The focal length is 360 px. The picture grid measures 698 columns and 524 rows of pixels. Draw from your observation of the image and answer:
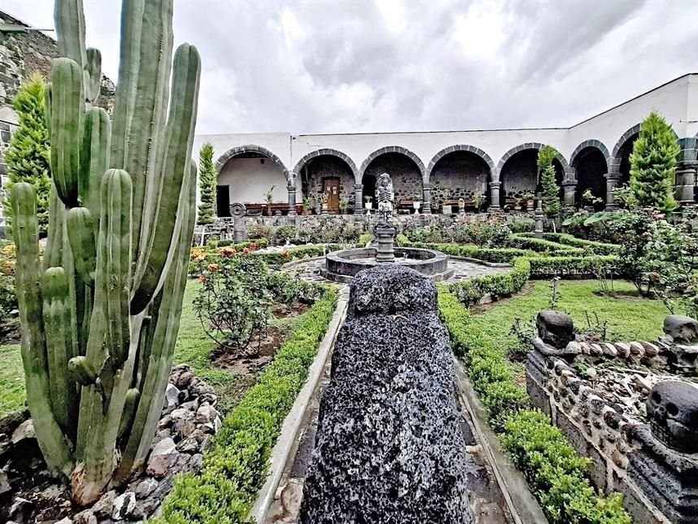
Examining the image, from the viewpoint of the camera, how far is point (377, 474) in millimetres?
1482

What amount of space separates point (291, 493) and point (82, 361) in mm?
1469

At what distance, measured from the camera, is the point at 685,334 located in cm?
349

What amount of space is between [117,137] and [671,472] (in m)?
3.36

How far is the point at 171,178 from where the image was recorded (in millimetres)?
2180

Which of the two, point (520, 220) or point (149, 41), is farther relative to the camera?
point (520, 220)

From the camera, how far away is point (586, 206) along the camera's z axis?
1730 centimetres

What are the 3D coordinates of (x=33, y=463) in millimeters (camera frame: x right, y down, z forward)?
(-1925, 1231, 2327)

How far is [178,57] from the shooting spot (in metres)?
2.26

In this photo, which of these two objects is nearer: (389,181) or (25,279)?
(25,279)

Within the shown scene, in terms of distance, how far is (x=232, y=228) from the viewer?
1722cm

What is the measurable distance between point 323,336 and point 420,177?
18.5m

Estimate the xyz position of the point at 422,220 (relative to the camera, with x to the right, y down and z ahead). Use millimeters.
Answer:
(3504, -1951, 17061)

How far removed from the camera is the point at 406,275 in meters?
2.11

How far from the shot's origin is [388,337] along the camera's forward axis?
1825mm

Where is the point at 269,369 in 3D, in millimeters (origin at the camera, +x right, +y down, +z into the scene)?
(-761, 1042, 3572)

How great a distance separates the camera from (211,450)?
2.38 metres

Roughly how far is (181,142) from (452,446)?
2.17 metres

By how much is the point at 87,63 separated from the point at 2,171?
11128 mm

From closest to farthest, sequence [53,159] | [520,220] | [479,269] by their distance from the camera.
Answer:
1. [53,159]
2. [479,269]
3. [520,220]

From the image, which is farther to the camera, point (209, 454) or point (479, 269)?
point (479, 269)

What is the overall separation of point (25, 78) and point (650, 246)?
638 inches

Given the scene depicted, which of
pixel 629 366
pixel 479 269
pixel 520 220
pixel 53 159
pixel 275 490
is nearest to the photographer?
pixel 53 159
